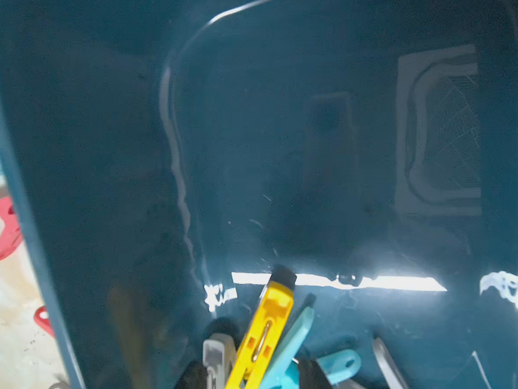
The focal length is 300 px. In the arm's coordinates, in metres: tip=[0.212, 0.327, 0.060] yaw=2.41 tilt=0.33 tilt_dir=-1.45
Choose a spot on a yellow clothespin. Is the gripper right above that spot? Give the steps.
Yellow clothespin: pixel (259, 351)
Where the gripper would land: (278, 293)
Offset right in the picture ≈ -0.007 m
Offset up in the picture ≈ -0.024 m
Picture right, in the arm's axes = (cos(yaw), sin(yaw)) = (cos(2.41), sin(2.41)) = (-0.744, 0.668)
Picture up, in the arm's axes = (-sin(yaw), cos(yaw)) = (-0.668, -0.744)
Move = offset right × picture right + offset up × picture up = -0.007 × (-0.744, 0.668) + (-0.024) × (-0.668, -0.744) = (0.021, 0.013) m
Goal = tip + move = (0.212, 0.327) + (0.021, 0.013) = (0.233, 0.340) m
Distance to move = √(0.021² + 0.013²) = 0.025 m
Lined up (within 0.02 m)? 0.025 ≥ 0.02, so no
